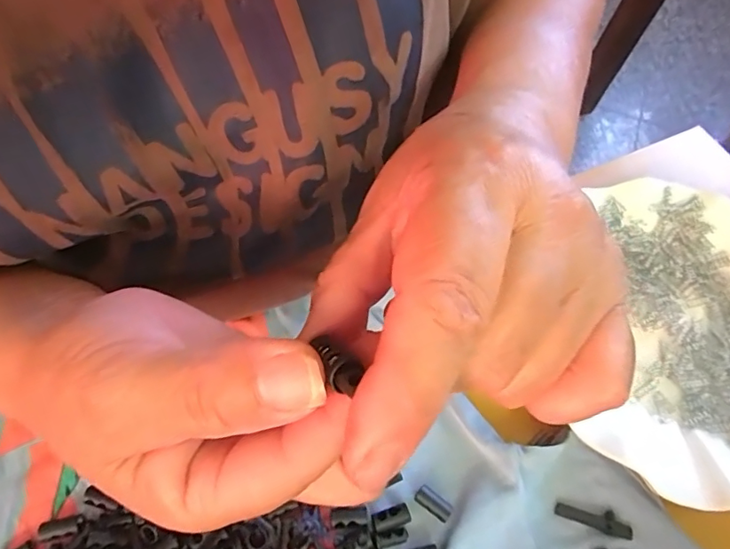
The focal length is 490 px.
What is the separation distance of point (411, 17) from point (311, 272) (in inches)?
5.30

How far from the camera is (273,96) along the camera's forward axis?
0.615ft

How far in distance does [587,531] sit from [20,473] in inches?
11.12

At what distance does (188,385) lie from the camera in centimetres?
12.0

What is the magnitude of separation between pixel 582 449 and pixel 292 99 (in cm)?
22.5

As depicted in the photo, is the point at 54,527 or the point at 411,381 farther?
the point at 54,527

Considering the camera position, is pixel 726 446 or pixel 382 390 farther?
pixel 726 446

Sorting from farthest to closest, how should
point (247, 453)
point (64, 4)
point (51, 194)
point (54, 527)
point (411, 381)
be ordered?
point (54, 527) > point (51, 194) > point (64, 4) > point (247, 453) > point (411, 381)

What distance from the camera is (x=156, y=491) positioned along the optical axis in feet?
0.442

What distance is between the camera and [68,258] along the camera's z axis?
0.215m

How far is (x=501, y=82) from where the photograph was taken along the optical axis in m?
0.185

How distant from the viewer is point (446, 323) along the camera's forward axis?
10.0cm

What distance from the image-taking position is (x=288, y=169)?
0.200 metres

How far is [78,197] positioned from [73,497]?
0.154 m

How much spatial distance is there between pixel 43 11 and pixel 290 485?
0.166m

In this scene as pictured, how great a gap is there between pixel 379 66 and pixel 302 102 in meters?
0.033

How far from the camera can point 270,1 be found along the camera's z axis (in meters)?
0.165

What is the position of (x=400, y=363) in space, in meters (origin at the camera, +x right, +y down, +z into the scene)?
(0.007, 0.018, 0.101)

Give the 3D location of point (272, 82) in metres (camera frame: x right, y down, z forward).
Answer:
(-0.035, -0.073, 0.184)

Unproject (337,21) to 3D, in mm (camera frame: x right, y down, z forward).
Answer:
(-10, -89, 171)

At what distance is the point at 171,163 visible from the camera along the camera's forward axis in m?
0.196

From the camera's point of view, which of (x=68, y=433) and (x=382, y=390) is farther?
(x=68, y=433)

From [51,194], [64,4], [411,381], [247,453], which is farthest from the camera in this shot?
[51,194]
